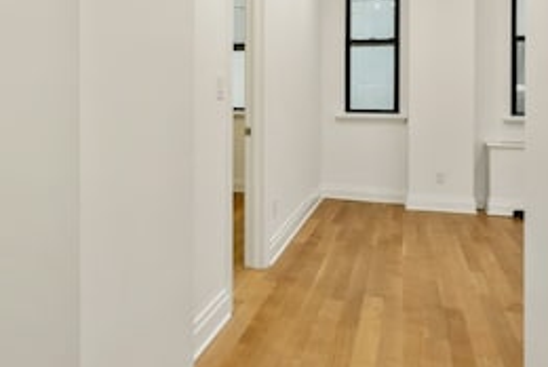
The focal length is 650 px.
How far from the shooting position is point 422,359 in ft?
10.8

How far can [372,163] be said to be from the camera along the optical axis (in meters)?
7.80

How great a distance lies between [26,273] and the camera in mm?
1386

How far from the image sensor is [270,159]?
15.2 ft

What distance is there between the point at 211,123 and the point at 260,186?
1335 millimetres

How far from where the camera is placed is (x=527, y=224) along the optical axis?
248 centimetres

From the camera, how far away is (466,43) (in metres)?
7.12

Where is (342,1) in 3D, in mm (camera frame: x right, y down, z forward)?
(758, -2104, 7610)

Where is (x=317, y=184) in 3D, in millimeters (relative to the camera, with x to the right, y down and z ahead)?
(426, -13, 7535)

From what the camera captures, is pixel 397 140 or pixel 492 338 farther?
pixel 397 140

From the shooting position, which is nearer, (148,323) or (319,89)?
(148,323)

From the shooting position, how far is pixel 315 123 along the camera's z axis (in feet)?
23.6

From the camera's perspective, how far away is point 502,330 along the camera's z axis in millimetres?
3803

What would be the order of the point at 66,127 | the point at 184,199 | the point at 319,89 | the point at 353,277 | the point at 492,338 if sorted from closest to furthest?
the point at 66,127, the point at 184,199, the point at 492,338, the point at 353,277, the point at 319,89

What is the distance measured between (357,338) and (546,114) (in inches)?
66.7

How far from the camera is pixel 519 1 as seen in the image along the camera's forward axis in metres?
7.30

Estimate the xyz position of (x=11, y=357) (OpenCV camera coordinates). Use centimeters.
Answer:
(-59, 39, 142)

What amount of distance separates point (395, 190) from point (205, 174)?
4917 mm

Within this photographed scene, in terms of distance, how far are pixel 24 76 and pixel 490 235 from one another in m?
5.45

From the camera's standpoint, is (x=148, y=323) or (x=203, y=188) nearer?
(x=148, y=323)

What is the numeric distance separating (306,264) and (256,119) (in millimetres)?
1108

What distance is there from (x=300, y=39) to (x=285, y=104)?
0.96 m

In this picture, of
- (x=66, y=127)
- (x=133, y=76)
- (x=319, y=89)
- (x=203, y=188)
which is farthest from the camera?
(x=319, y=89)
